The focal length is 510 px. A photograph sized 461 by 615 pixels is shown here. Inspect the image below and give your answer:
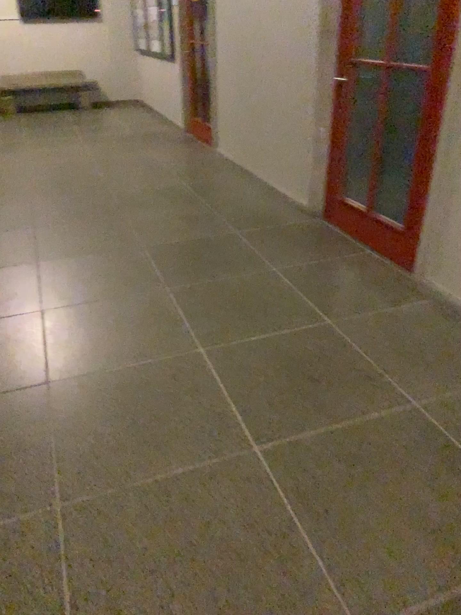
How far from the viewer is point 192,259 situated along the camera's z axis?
3283 millimetres

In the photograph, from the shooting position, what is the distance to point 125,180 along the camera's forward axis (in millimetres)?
4879

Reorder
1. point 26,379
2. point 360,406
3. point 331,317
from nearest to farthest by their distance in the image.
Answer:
point 360,406 < point 26,379 < point 331,317

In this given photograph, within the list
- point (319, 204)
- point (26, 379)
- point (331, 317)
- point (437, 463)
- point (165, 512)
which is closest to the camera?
point (165, 512)

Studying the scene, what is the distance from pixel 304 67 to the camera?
12.0 feet

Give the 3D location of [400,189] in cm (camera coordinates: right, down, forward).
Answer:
(101, -65, 299)

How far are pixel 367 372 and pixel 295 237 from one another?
1.56 metres

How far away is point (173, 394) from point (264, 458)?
510 mm

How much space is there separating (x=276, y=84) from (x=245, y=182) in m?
0.96

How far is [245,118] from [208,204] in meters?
1.11

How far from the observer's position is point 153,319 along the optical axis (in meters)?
2.64

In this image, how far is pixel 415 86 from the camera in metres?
2.73

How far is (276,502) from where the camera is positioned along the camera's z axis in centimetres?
163

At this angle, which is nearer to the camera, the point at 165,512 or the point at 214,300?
the point at 165,512

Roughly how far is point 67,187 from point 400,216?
3.10 metres

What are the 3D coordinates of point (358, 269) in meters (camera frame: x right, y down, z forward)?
(0.79, -0.19, 3.12)

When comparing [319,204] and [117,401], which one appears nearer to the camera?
[117,401]

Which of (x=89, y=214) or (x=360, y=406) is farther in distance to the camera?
(x=89, y=214)

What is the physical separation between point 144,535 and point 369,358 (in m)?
1.27

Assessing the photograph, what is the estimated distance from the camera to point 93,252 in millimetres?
3424

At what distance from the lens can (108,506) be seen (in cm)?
162

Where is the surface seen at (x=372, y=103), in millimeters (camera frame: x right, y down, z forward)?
(858, -1188, 3062)

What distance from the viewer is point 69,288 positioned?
297cm
